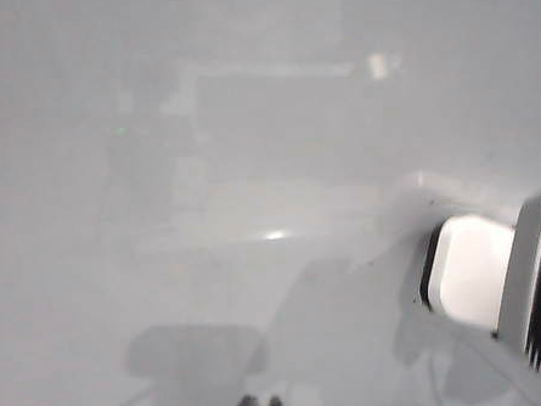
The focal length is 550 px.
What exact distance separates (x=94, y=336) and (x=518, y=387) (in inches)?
12.21

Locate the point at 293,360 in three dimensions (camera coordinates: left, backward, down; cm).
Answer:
(-1.6, -37.1, 10.5)

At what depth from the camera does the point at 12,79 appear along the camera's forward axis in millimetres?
276

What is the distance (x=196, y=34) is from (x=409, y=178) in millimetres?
152

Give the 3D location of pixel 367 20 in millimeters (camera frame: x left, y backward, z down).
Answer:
(-52, -293, -99)

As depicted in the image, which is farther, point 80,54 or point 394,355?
point 394,355

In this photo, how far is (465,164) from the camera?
34.0 centimetres

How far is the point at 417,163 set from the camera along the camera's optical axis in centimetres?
33.4

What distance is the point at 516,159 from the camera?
34.5 cm

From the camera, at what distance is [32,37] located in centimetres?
27.1

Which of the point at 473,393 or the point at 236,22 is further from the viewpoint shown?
the point at 473,393

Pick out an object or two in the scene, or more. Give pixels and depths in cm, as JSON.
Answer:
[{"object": "whiteboard eraser", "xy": [474, 270], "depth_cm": 36.8}]

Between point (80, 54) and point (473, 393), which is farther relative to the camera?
point (473, 393)

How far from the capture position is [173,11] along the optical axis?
0.275 metres

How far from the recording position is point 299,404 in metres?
0.385

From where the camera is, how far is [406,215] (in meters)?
0.346

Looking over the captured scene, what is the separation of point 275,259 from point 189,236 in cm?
5.5

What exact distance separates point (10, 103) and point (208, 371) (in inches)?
7.72
